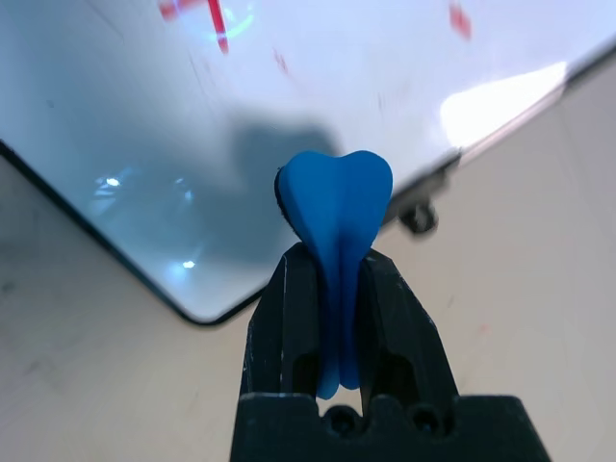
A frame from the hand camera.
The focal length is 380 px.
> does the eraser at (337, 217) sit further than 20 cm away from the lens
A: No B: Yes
A
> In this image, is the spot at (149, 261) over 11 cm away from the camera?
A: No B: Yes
B
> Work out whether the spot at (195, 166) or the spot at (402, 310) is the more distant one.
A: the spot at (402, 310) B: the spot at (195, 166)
B
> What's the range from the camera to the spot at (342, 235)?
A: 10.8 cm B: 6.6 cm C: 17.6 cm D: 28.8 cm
A
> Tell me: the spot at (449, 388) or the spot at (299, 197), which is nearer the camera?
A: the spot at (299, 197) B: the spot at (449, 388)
B
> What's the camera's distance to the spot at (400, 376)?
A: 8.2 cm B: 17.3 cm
A
